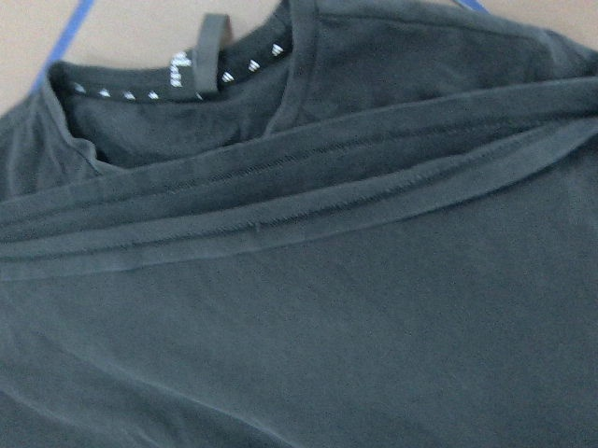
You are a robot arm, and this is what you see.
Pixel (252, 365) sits thirty-two centimetres from the camera.
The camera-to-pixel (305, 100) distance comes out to twenty-nine centimetres.
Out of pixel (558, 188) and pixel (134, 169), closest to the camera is pixel (558, 188).
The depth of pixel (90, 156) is thirty-three centimetres.
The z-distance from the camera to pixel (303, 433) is thirty-two centimetres.
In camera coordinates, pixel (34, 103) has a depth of thirty-three centimetres.
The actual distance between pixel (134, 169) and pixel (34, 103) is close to ten centimetres.
